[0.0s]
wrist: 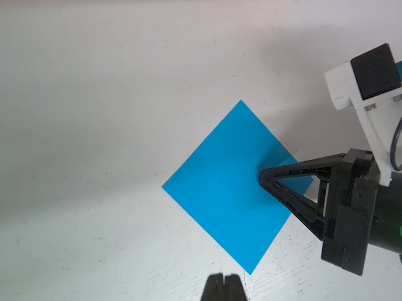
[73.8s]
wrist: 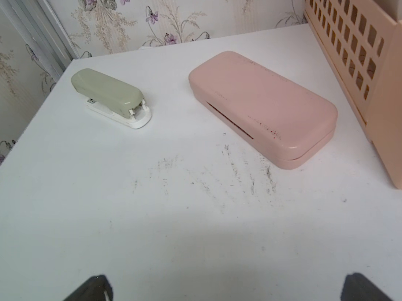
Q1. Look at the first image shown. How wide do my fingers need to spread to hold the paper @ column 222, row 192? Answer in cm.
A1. 11.7

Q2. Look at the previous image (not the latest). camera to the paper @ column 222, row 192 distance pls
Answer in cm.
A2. 24.4

